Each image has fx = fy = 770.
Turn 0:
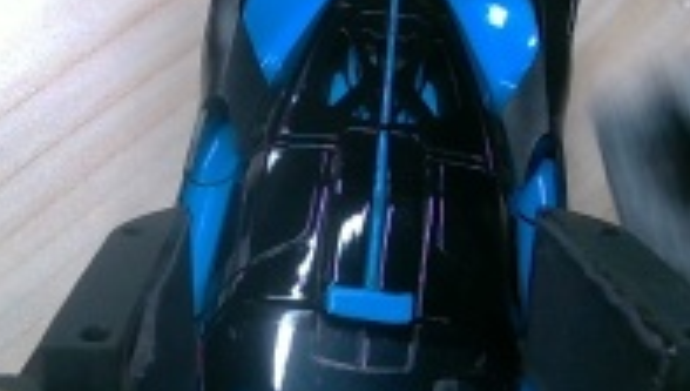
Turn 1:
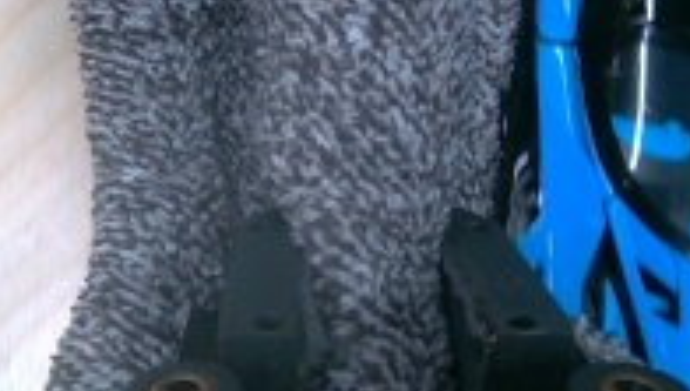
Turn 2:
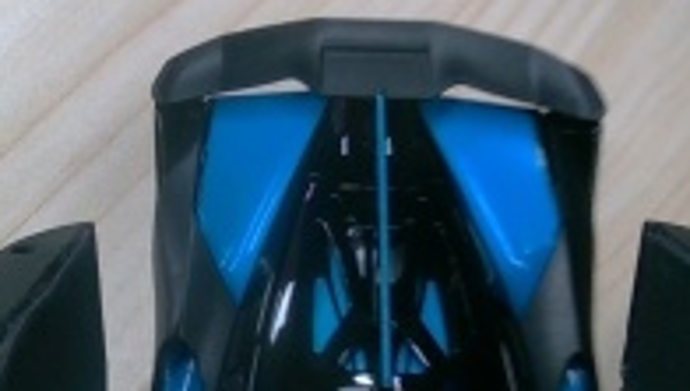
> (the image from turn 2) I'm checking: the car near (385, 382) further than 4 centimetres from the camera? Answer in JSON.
{"answer": true}
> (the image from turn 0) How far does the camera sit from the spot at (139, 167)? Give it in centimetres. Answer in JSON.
{"answer_cm": 15.1}
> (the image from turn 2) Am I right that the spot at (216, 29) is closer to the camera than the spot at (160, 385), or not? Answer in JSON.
{"answer": false}
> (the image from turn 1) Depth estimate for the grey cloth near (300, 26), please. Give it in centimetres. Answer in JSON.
{"answer_cm": 8.2}
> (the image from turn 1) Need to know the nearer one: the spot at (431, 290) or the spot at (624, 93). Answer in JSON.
{"answer": "spot at (431, 290)"}
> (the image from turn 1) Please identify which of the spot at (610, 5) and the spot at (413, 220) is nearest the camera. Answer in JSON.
{"answer": "spot at (413, 220)"}
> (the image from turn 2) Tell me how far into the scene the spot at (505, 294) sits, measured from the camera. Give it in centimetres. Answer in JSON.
{"answer_cm": 10.7}
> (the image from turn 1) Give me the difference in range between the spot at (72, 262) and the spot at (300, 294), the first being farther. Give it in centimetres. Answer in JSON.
{"answer_cm": 5.2}
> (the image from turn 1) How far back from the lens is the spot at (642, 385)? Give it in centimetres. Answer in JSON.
{"answer_cm": 6.7}
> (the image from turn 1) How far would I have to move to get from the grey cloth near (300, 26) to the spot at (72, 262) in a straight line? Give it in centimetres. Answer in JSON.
{"answer_cm": 6.6}
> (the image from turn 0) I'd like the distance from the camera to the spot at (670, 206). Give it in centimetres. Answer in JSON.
{"answer_cm": 15.9}
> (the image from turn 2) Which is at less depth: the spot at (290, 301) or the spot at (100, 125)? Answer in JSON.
{"answer": "spot at (290, 301)"}
